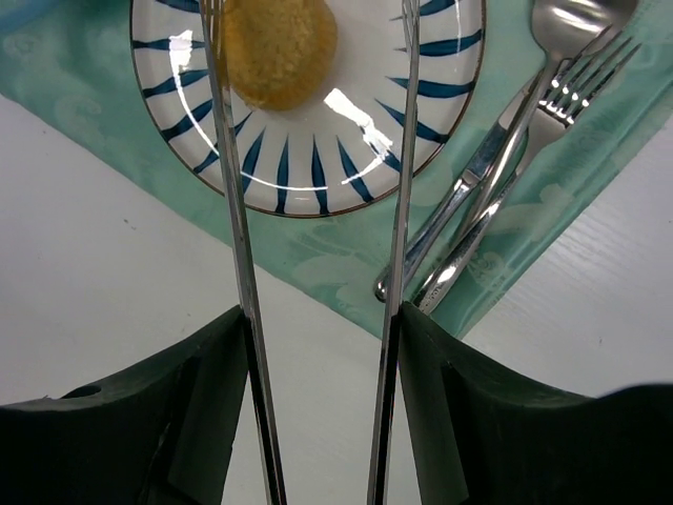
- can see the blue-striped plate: Yes.
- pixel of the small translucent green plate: Not in frame.
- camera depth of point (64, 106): 274 mm.
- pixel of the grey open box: Grey open box not visible.
